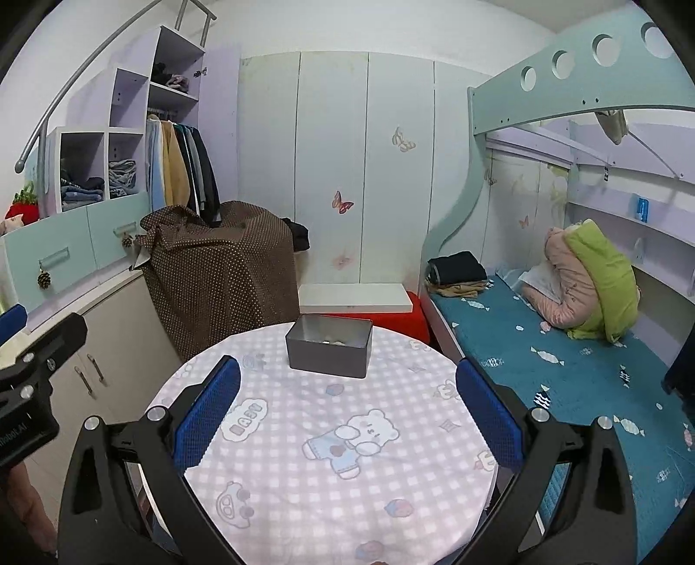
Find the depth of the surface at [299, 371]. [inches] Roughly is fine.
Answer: ~18 in
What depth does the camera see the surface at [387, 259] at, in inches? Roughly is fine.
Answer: ~64 in
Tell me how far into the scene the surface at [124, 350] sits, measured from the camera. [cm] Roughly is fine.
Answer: ~68 cm
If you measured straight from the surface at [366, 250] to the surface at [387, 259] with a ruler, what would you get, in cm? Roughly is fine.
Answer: ~14 cm
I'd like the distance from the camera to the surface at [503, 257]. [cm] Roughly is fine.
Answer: ~159 cm
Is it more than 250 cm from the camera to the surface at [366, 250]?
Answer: no
